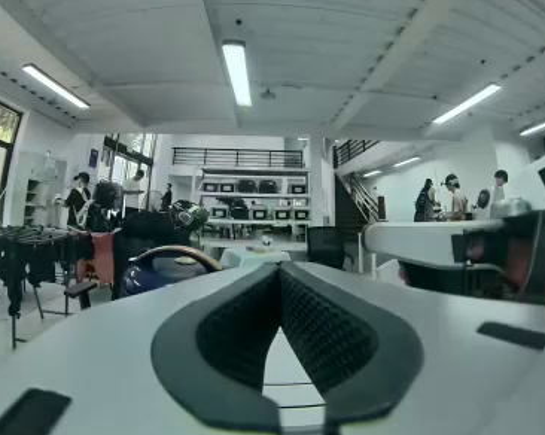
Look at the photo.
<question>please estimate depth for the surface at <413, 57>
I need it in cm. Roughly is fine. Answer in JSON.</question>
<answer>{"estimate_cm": 185}</answer>
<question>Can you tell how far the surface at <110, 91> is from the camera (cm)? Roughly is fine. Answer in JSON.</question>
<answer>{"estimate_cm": 260}</answer>
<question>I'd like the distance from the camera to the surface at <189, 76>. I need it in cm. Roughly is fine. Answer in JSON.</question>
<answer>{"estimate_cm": 240}</answer>
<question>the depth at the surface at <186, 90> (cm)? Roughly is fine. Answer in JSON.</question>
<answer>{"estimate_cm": 272}</answer>
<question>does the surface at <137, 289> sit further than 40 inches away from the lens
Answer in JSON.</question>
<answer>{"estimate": false}</answer>
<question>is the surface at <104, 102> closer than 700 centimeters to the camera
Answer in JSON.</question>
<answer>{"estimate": true}</answer>
